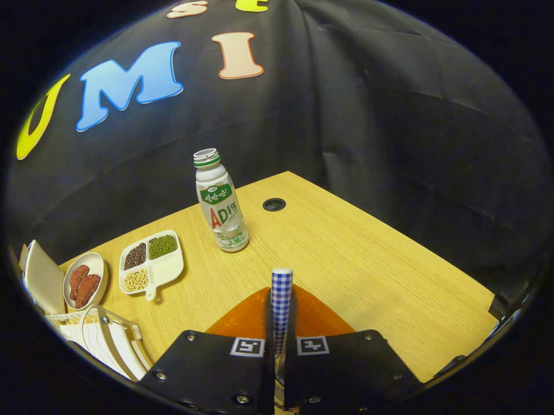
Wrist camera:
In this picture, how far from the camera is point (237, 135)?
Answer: About 23.4 in from the camera.
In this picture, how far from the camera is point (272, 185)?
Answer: About 22.9 in from the camera.
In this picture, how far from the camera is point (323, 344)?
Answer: About 2.3 in from the camera.
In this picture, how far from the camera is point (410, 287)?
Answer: About 8.9 in from the camera.
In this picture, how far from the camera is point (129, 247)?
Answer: About 13.2 in from the camera.
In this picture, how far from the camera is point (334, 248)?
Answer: About 13.0 in from the camera.
